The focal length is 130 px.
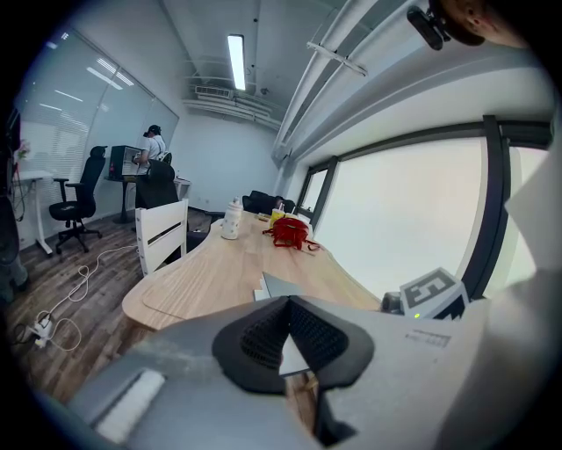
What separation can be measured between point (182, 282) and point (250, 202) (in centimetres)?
145.0

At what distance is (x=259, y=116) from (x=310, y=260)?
3432mm

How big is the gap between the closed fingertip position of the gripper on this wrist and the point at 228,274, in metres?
0.30

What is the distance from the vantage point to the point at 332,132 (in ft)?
4.08

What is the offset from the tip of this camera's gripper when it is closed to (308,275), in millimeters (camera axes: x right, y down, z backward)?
(85, 132, -382)

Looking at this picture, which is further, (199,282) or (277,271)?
(277,271)

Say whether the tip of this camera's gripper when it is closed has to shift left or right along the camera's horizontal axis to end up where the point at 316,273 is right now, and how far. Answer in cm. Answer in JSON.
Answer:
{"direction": "right", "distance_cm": 12.4}

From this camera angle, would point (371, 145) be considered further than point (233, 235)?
Yes

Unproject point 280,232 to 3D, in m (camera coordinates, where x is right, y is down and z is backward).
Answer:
(-0.022, 0.026, -0.705)

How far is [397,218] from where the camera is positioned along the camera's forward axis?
0.75 metres

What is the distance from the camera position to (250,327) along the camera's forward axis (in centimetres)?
6.0

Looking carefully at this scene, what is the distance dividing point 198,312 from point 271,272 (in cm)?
25.9

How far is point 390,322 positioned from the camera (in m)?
0.05

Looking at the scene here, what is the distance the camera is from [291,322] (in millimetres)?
95

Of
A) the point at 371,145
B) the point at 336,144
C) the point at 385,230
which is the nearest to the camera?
the point at 385,230

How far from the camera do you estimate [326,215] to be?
5.533ft

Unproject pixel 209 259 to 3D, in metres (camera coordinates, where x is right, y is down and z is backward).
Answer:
(-0.239, 0.102, -0.382)

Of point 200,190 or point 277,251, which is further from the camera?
point 200,190

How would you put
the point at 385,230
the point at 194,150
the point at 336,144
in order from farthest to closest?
the point at 194,150 → the point at 336,144 → the point at 385,230

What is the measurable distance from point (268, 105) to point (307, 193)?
237.4 centimetres

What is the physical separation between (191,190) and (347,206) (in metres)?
3.61

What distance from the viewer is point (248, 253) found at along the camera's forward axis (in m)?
0.51

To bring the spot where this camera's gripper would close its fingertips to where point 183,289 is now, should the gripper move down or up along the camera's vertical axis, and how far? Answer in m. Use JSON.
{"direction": "down", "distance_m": 0.085}

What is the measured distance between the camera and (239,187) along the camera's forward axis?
126.65 inches

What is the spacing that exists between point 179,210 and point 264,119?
10.548ft

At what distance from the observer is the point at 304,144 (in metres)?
2.01

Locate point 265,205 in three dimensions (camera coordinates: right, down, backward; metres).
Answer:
(-0.231, -0.272, -1.577)
